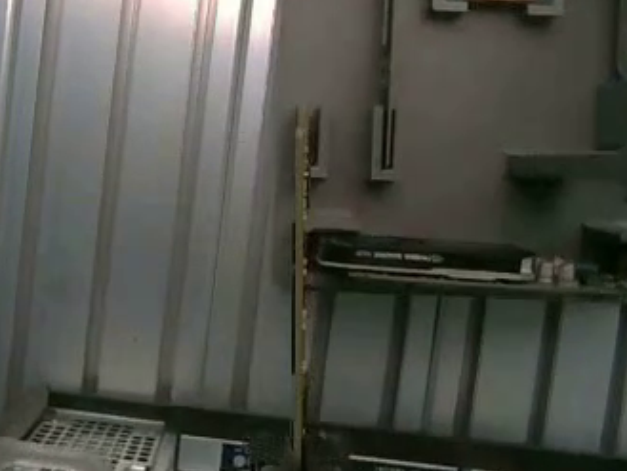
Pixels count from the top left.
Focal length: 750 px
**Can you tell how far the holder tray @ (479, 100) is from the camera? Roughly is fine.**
Around 39 centimetres.

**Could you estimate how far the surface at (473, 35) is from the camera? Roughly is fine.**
Its depth is about 38 centimetres.

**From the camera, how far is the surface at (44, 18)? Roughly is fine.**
The surface at (44, 18) sits about 37 centimetres away.

